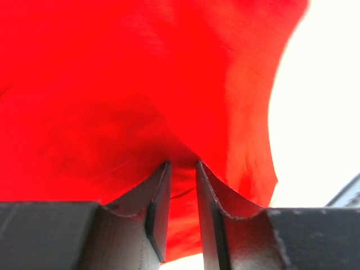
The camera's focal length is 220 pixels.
How far past the fingertips, in the pointing direction, is the red cloth at (112, 84)? Reply in plain English.
The approach-axis offset between the TCP and the red cloth at (112, 84) is 0.014m.
Which way must you shift to be aligned with the red cloth at (112, 84): left or right? Reply in plain English.
Horizontally, the red cloth at (112, 84) is offset from the gripper to the left.
